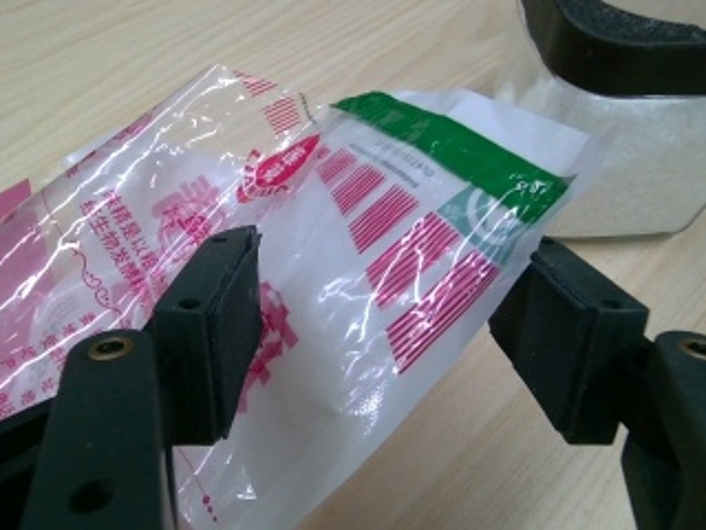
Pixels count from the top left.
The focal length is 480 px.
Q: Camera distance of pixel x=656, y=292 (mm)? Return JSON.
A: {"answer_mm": 171}
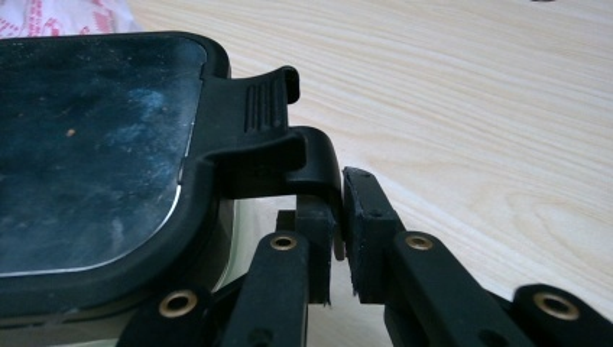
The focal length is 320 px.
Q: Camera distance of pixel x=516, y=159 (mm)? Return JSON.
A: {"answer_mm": 183}
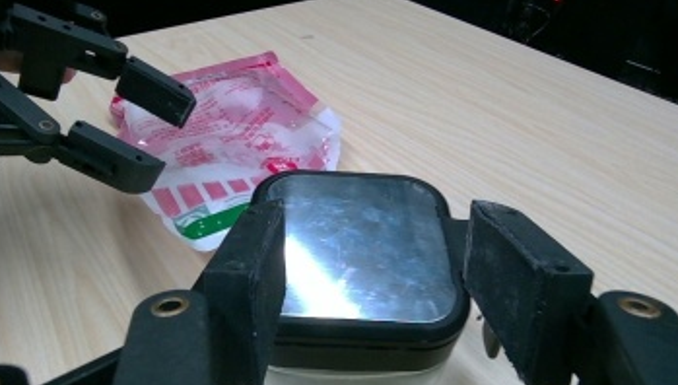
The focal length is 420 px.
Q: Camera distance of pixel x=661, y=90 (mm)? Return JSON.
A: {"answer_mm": 1666}
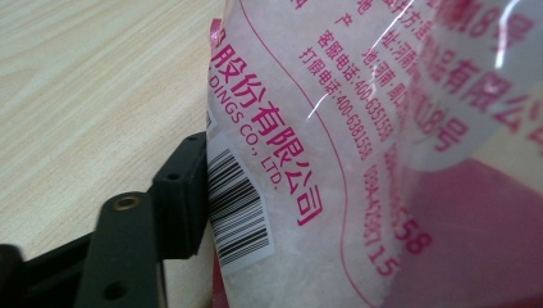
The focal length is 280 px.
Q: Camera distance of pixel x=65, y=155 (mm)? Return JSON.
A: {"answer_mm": 113}
